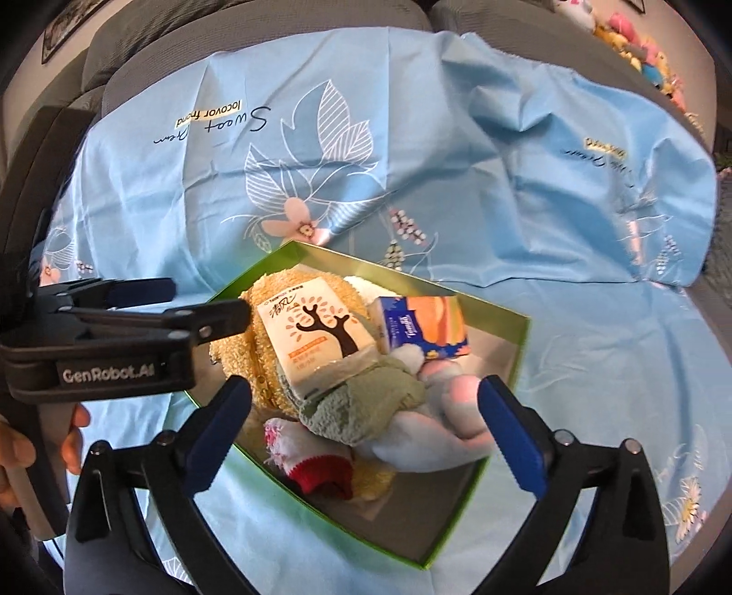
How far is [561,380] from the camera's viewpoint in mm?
242

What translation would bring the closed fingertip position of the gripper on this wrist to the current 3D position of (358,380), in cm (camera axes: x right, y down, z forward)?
(-0.6, 0.8, 1.9)

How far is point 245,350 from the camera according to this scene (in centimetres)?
18.5

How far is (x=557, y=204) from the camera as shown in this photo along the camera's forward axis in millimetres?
314

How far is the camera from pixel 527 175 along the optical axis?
0.308 m

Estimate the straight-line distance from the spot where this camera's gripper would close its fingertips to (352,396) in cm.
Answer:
1.8

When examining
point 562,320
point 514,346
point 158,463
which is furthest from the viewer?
point 562,320

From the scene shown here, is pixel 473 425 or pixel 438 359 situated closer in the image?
pixel 473 425

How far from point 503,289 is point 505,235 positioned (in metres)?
0.076

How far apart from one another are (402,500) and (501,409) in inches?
5.62

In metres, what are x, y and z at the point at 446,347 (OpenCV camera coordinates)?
(0.061, 0.037, 0.210)

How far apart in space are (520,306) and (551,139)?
0.231 metres

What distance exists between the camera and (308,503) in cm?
11.8

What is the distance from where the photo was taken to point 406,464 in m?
0.134

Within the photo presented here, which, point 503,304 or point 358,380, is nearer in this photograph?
point 358,380

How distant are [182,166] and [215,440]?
0.326 meters

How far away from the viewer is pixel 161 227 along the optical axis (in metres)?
0.287

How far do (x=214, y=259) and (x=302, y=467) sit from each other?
0.270 m

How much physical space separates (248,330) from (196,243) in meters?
0.182

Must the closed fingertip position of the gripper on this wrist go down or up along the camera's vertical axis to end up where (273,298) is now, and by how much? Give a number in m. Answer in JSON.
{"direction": "up", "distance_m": 0.037}

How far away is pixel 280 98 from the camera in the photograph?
241mm

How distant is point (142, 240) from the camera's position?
0.301 meters

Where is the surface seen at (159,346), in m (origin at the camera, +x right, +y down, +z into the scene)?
(-0.073, 0.017, 0.078)

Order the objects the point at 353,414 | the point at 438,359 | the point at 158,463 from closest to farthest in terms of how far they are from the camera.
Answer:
1. the point at 158,463
2. the point at 353,414
3. the point at 438,359

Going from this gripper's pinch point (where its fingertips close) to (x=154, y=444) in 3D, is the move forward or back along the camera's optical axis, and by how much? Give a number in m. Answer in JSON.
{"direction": "back", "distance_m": 0.073}

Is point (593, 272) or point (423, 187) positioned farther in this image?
point (593, 272)

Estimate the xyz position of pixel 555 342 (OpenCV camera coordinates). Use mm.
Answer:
(225, 52, 279)
